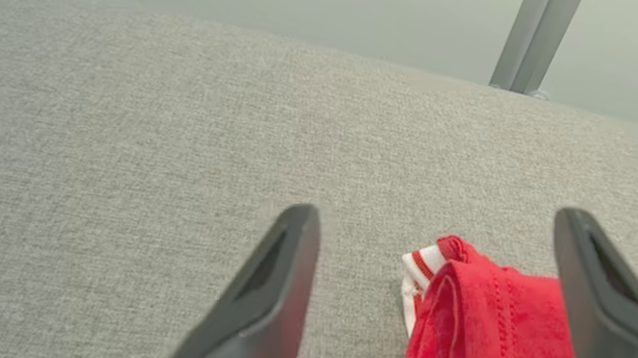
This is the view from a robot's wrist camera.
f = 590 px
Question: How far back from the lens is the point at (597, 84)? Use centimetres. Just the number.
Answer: 74.7

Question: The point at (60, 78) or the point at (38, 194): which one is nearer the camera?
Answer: point at (38, 194)

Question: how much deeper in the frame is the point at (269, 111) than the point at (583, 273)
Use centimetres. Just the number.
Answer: 24.7

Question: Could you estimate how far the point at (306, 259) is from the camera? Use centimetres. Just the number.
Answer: 9.6

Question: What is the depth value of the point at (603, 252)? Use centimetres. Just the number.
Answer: 8.7

